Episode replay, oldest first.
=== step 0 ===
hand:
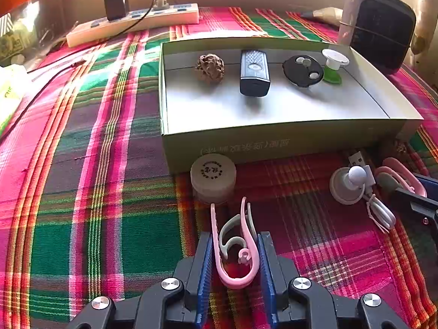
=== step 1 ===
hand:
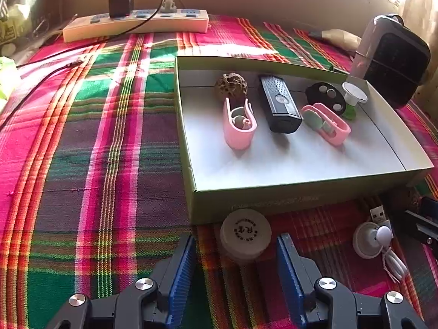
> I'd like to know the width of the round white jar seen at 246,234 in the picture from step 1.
About 2.9 centimetres.
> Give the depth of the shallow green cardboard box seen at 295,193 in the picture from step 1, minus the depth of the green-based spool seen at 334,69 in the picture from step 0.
-10.3 centimetres.
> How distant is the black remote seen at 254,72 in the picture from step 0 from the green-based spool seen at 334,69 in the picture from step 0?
About 11.1 centimetres.
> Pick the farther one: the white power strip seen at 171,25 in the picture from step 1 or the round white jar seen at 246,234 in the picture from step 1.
The white power strip.
